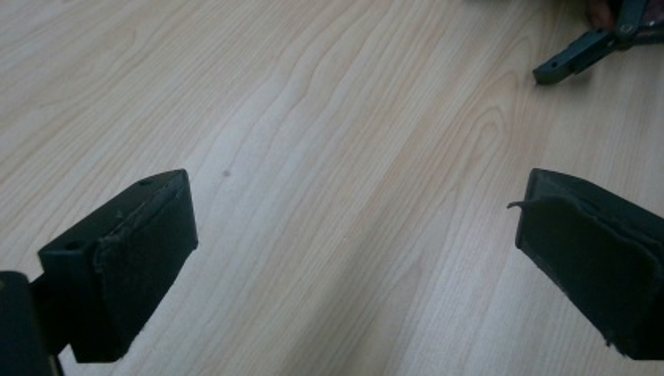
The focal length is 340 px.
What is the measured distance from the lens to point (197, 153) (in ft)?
0.639

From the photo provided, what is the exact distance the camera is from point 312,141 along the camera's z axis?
0.203 meters

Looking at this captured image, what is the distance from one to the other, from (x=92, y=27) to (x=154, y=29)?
41 mm

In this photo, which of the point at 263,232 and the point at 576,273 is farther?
the point at 263,232

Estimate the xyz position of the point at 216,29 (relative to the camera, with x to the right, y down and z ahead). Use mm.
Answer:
(-81, -111, 239)

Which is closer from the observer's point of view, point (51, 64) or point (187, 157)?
point (187, 157)

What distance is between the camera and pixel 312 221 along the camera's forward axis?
0.182 metres

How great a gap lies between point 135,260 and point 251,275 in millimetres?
105

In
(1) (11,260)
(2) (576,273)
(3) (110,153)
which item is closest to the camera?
(2) (576,273)

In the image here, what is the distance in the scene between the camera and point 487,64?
240 millimetres

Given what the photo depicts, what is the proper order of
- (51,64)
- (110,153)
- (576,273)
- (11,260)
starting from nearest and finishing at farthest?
(576,273) → (11,260) → (110,153) → (51,64)

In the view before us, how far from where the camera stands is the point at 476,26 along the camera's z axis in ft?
0.845

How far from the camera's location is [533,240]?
0.086 metres

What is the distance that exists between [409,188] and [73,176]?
18.5 cm

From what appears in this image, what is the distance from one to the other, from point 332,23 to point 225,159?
132mm

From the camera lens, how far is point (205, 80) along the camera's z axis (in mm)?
218

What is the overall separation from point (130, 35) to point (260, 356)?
22.2 centimetres

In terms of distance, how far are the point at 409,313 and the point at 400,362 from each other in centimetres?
2.2

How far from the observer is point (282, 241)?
0.577 ft

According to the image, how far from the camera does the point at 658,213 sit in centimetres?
19.7

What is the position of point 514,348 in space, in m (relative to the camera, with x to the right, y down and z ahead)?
(0.085, 0.075, 0.160)

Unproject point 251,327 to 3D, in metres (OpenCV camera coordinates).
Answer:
(-0.037, 0.064, 0.158)

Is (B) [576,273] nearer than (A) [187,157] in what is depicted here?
Yes
